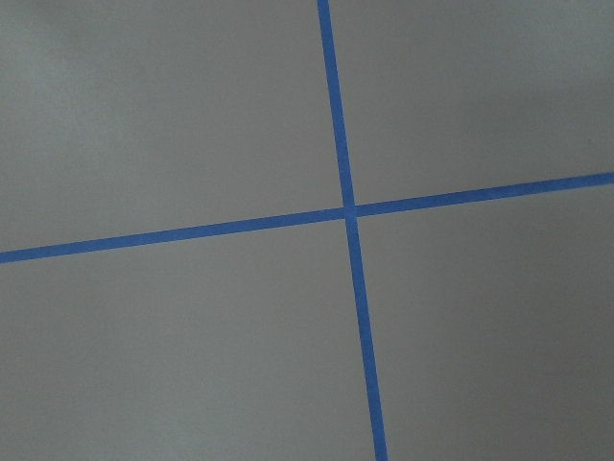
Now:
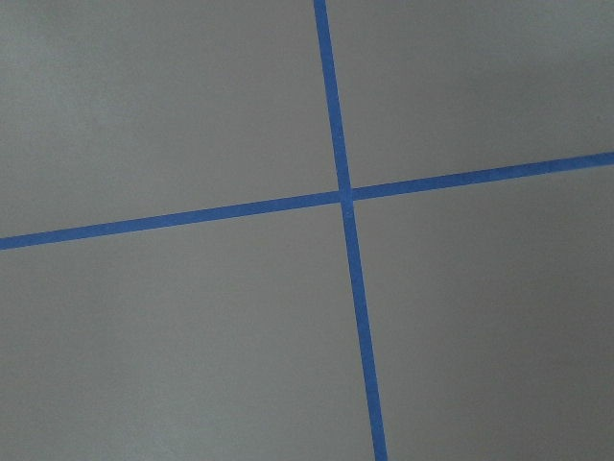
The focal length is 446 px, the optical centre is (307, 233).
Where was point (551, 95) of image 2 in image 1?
[545, 119]
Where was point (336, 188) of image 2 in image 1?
[340, 205]
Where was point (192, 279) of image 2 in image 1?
[202, 290]
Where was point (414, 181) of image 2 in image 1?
[415, 199]
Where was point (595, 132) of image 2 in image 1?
[587, 153]
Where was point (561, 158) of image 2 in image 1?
[555, 179]
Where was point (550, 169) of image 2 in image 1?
[544, 189]
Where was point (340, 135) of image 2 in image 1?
[344, 155]
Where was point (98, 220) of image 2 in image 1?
[113, 233]
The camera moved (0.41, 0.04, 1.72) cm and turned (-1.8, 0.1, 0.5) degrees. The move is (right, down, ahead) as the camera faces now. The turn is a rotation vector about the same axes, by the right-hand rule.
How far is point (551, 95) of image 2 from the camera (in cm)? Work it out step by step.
In image 1: (545, 119)
Lens distortion: small
Corrected for the turn = (545, 119) rotated by (1.8, -0.1, -0.5) degrees = (545, 102)
Parallax in y = 102 - 95 = 7 px, too small to triangulate
Depth ≈ 35.0 cm
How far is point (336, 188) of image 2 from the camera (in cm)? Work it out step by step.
In image 1: (340, 205)
Lens distortion: small
Corrected for the turn = (340, 205) rotated by (1.8, -0.1, -0.5) degrees = (339, 191)
Parallax in x = 339 - 336 = 3 px, too small to triangulate
Depth ≈ 36.3 cm
